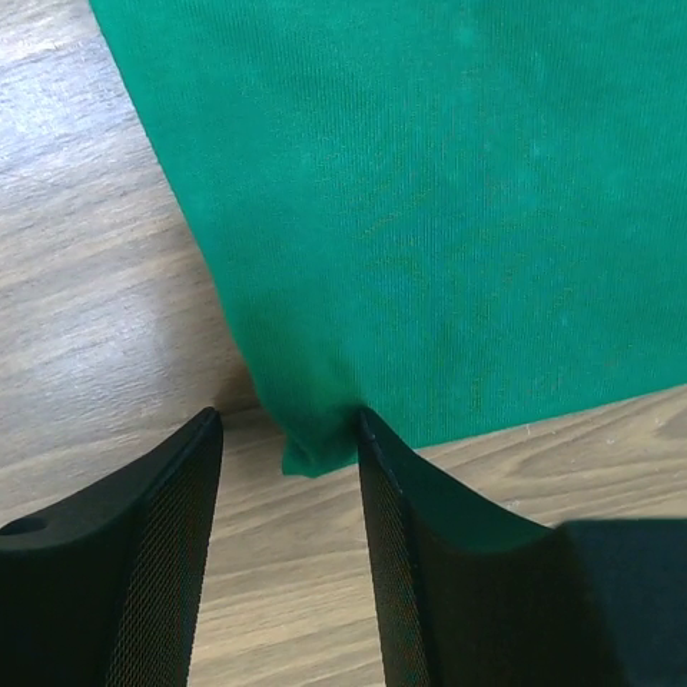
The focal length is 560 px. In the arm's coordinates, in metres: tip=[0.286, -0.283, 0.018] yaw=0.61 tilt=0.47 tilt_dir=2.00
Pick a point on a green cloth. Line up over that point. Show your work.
Green cloth: pixel (475, 218)
Where the gripper would land: (285, 419)
Offset right in the image ≈ 0.045 m
Offset up in the image ≈ 0.053 m
Image right, in the arm's axes = (cos(yaw), sin(yaw)) = (cos(0.61), sin(0.61)) = (0.820, 0.573)
Image up, in the arm's axes = (-sin(yaw), cos(yaw)) = (-0.573, 0.820)
Move = offset right × image right + offset up × image up = 0.045 × (0.820, 0.573) + 0.053 × (-0.573, 0.820) = (0.007, 0.069) m
Target = tip + move = (0.286, -0.283) + (0.007, 0.069) = (0.293, -0.214) m
Length of the move = √(0.007² + 0.069²) = 0.069 m
Lined up to begin with (within 0.02 m)? 0.069 ≥ 0.02, so no
